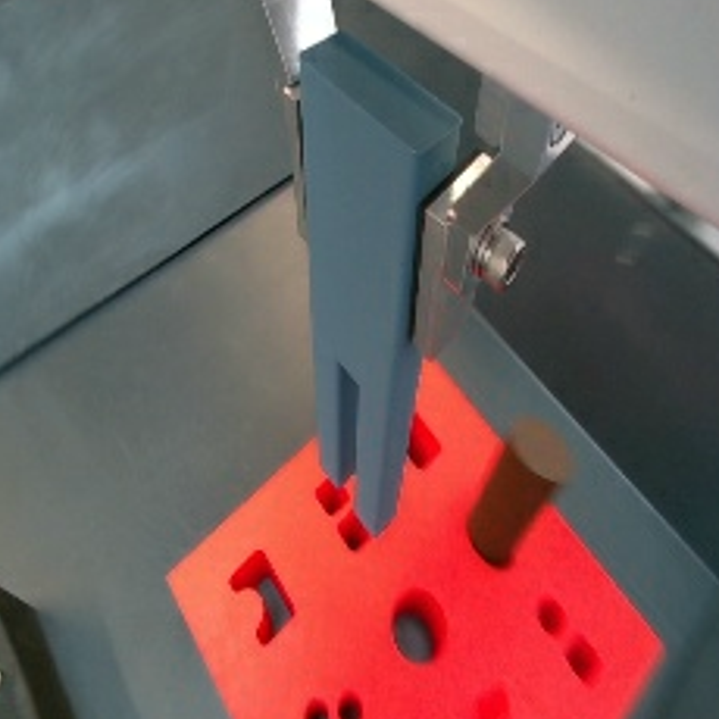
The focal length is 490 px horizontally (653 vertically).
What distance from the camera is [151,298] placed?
0.472 metres

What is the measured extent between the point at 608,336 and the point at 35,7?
535 millimetres

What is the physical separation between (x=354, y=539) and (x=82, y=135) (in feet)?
1.215

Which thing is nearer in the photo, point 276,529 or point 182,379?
point 276,529

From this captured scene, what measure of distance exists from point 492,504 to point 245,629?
16.4 cm

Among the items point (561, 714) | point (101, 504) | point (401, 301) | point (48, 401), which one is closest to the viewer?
point (401, 301)

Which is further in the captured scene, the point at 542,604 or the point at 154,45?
the point at 154,45

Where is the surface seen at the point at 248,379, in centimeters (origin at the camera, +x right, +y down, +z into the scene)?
(-10.0, 1.4, 43.9)

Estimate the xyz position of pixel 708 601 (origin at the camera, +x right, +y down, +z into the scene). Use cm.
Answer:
(26.9, 14.1, 37.4)

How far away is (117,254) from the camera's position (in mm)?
465

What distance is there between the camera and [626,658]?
0.308 m

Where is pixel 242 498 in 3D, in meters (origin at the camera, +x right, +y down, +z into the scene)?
(-0.095, 0.084, 0.392)

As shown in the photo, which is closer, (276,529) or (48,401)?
(276,529)

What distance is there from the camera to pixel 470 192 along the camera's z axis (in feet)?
0.359

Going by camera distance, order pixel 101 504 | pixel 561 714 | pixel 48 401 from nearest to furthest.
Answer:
pixel 561 714 < pixel 101 504 < pixel 48 401

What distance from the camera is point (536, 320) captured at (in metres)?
0.439

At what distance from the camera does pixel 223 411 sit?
425 mm

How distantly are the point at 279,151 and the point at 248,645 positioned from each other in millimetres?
389

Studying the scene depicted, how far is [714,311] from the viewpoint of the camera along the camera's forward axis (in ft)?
1.089

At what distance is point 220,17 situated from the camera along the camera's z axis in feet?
1.645

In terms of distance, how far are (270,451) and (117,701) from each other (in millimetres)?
169

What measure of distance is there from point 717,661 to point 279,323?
1.306 feet

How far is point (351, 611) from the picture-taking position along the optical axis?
1.024 ft
